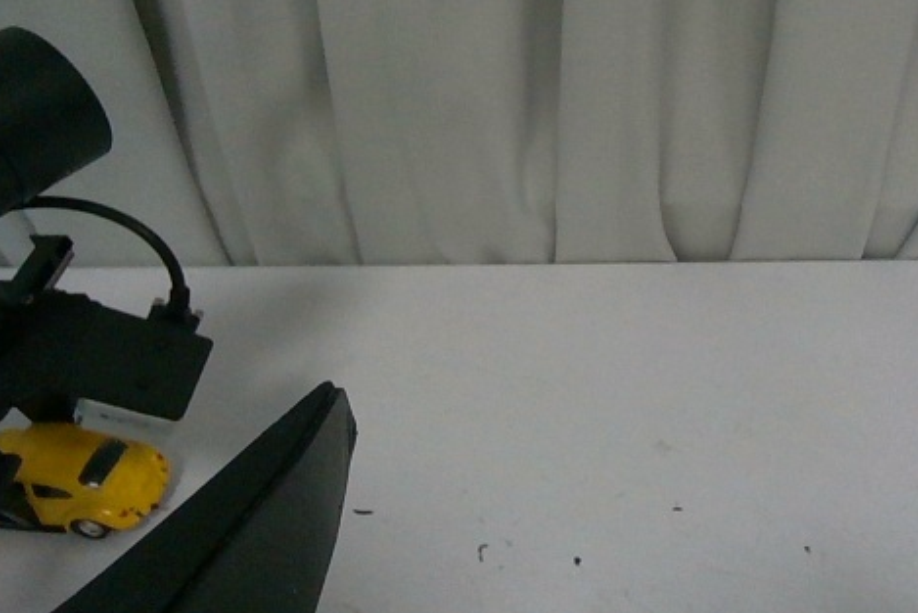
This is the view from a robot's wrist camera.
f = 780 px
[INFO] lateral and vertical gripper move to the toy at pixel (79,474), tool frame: left 23 centimeters, then down 21 centimeters
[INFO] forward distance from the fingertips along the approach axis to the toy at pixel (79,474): 17 centimeters
